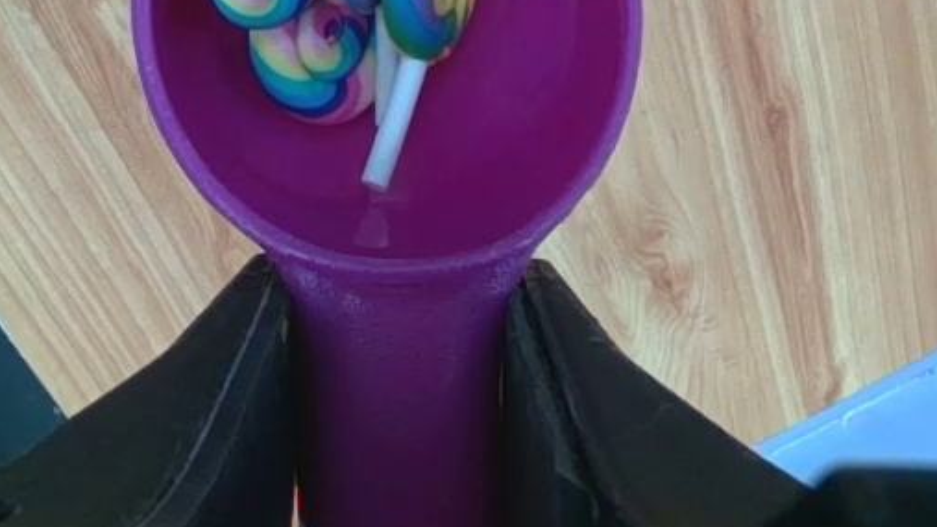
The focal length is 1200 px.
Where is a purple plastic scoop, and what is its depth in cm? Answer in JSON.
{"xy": [403, 263], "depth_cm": 11.0}
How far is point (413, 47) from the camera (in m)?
0.121
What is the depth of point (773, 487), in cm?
7.6
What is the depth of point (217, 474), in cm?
8.1
